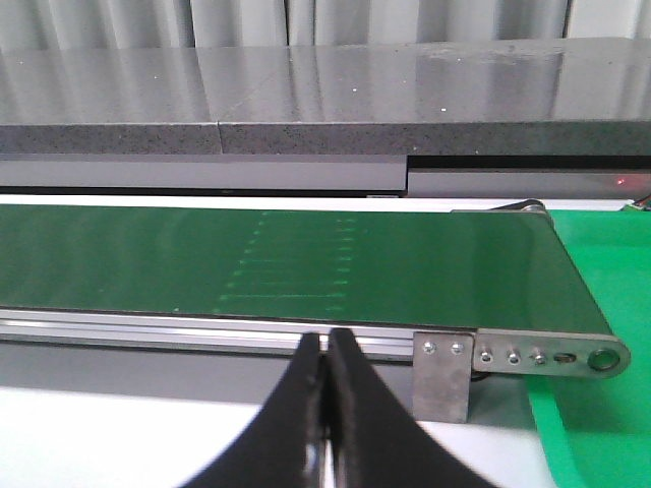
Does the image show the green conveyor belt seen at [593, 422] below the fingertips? Yes
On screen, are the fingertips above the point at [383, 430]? Yes
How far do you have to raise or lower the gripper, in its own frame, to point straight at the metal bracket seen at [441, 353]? 3.9 in down
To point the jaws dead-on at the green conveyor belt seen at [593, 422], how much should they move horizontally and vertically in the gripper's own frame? 6.4 in right / 5.8 in down
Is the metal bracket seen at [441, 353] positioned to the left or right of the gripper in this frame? Right
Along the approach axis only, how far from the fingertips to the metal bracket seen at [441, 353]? 6.0 in
